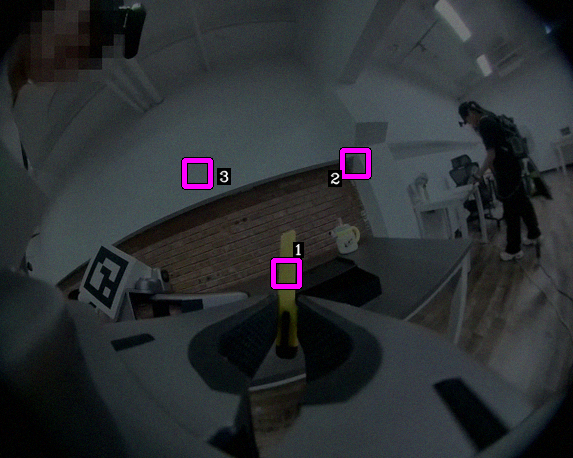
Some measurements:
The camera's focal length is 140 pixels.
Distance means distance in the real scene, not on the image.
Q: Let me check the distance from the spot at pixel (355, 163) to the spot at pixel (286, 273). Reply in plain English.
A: Somewhere around 134.2 cm.
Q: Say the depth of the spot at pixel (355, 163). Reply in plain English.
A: Approximately 114.3 cm.
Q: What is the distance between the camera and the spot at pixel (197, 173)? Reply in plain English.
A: 96.6 cm, roughly.
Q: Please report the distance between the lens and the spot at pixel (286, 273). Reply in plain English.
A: About 12.4 cm from the camera.
